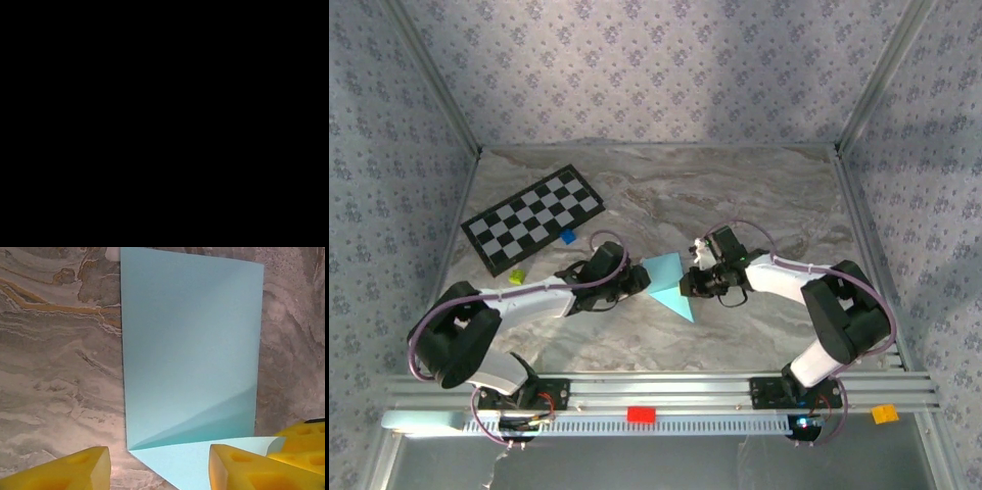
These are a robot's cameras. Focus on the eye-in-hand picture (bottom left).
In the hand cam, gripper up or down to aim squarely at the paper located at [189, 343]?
Up.
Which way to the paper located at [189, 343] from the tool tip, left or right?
Right.
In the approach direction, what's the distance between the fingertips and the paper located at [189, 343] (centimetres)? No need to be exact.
8 centimetres.
